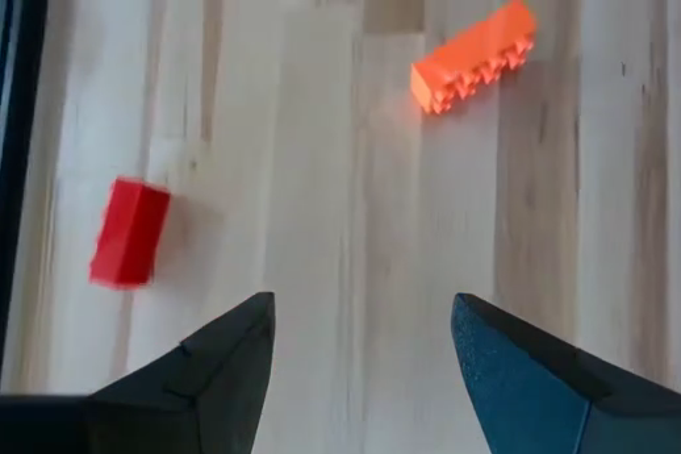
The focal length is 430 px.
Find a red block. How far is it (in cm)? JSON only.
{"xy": [137, 209], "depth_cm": 24.9}
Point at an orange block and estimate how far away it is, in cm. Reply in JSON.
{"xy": [488, 50], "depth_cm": 21.6}
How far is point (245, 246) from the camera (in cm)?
26.2
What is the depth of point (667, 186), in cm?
22.1
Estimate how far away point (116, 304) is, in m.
0.275
